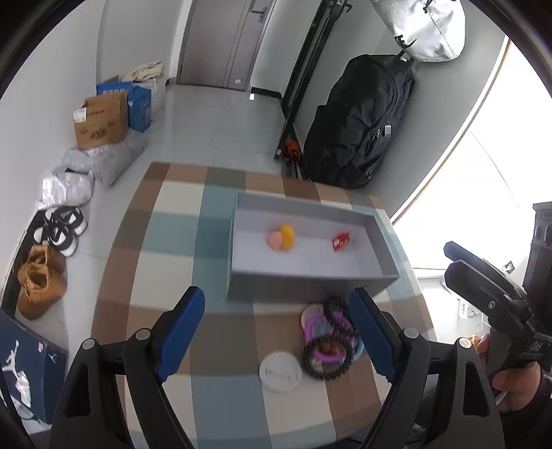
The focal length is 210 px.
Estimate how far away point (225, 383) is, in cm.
15.1
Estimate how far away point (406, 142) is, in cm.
43.3
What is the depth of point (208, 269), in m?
0.219
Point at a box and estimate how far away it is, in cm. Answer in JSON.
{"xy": [299, 283], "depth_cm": 18.1}
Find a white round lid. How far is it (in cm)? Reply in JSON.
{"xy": [280, 371], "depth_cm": 17.1}
